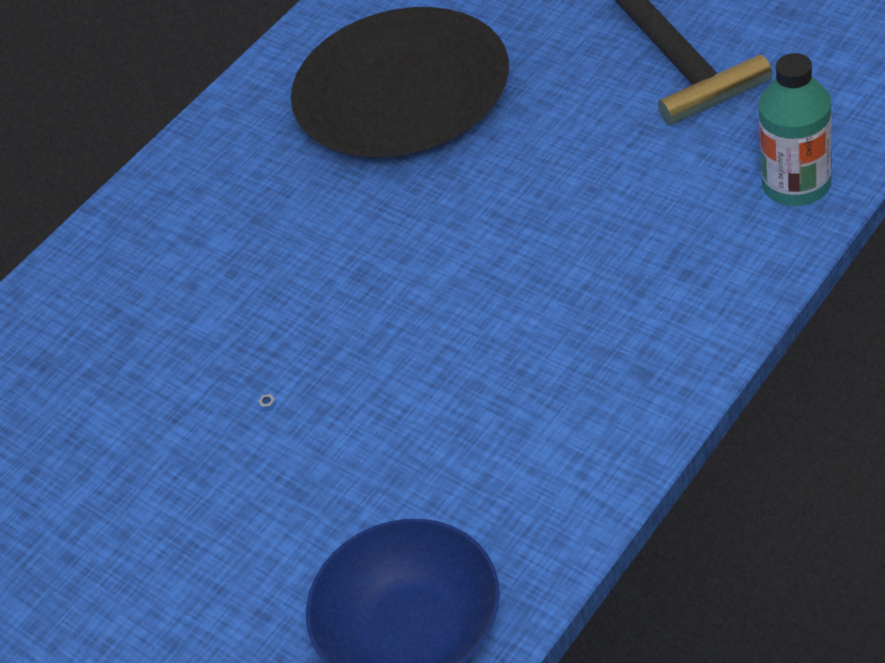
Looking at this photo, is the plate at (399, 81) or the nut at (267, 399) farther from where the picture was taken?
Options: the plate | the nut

the plate

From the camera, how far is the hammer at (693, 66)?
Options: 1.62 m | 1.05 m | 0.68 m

1.62 m

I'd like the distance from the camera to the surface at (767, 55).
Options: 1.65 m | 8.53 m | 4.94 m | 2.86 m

1.65 m

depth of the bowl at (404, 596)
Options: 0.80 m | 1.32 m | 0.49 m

1.32 m

